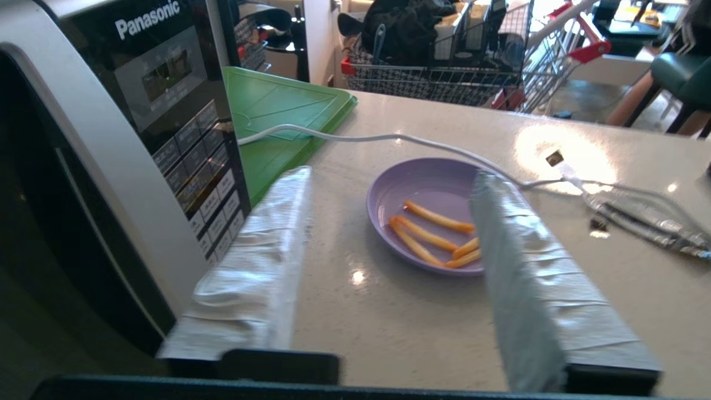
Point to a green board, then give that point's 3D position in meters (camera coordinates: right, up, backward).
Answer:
[283, 105], at (-0.123, 0.160, -0.628)

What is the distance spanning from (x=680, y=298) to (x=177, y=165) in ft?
1.601

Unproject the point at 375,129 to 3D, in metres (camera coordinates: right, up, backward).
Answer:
(0.033, 0.115, -0.608)

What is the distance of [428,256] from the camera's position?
401 mm

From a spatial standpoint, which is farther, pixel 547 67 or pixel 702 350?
pixel 547 67

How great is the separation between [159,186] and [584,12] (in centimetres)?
132.3

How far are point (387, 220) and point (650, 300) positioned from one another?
0.289m

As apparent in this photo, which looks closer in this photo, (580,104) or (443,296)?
(443,296)

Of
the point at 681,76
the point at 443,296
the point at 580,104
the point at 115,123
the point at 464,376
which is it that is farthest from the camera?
the point at 580,104

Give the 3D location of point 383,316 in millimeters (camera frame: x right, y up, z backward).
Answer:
(28, -117, -369)

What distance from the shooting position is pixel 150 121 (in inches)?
7.21

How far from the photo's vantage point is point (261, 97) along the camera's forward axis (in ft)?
2.122

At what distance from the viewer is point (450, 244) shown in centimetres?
41.3

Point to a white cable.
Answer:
(390, 137)

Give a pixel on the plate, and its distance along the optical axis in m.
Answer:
[415, 191], 0.491 m

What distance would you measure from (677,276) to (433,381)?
0.309 m

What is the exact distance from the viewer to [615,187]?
1.670 feet

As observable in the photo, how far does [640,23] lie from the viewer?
2320 millimetres

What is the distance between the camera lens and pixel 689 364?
0.326 meters

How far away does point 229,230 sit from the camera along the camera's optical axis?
28.1 centimetres
